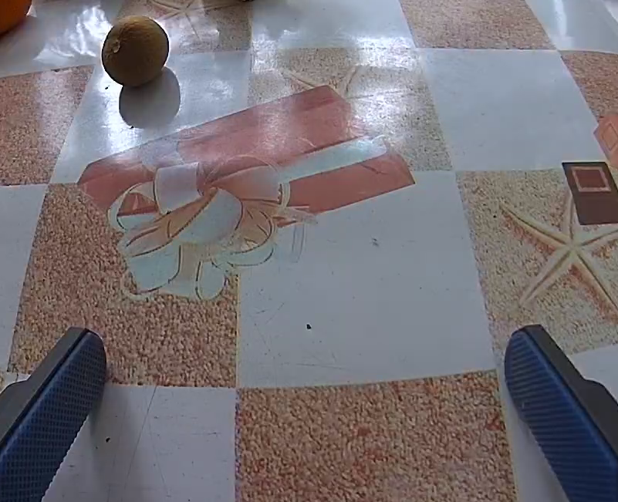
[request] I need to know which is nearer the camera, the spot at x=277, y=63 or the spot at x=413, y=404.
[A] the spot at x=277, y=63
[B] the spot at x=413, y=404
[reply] [B]
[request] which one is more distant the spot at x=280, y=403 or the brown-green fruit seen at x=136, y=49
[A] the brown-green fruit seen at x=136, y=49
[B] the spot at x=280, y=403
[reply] [A]
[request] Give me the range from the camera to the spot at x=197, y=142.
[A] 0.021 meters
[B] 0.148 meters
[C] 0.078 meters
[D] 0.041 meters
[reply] [B]
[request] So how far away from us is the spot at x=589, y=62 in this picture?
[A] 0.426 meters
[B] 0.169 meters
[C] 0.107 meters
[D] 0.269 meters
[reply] [B]
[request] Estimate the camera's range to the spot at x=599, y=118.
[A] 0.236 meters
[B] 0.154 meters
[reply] [B]
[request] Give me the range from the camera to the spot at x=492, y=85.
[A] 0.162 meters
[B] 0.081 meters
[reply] [A]
